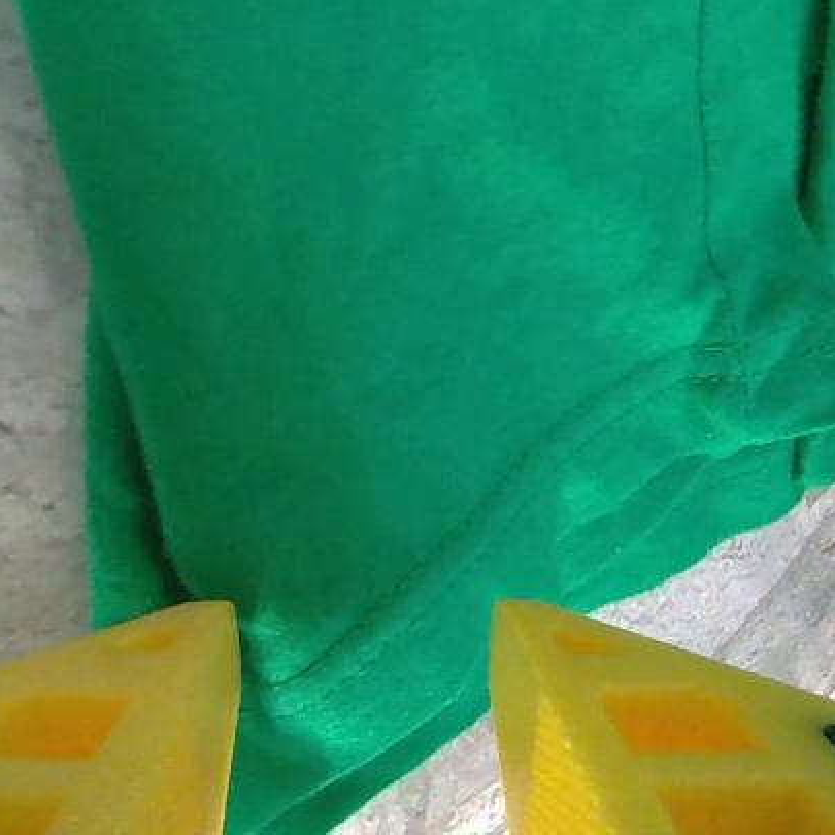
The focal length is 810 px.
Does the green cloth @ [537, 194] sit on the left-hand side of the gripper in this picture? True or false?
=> False
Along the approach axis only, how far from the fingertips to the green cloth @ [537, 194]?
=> 4.4 cm
